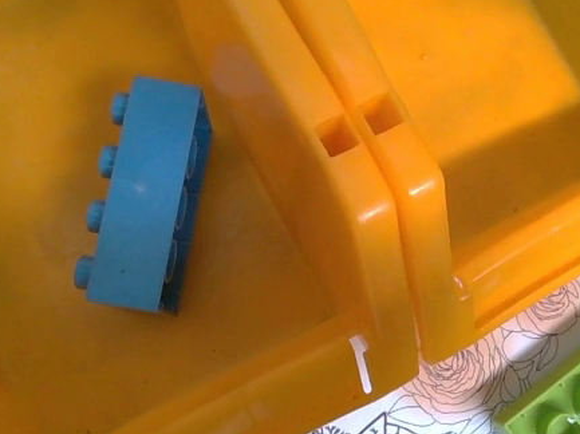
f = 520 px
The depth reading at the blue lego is 13.8 cm.
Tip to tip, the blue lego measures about 6.2 cm.
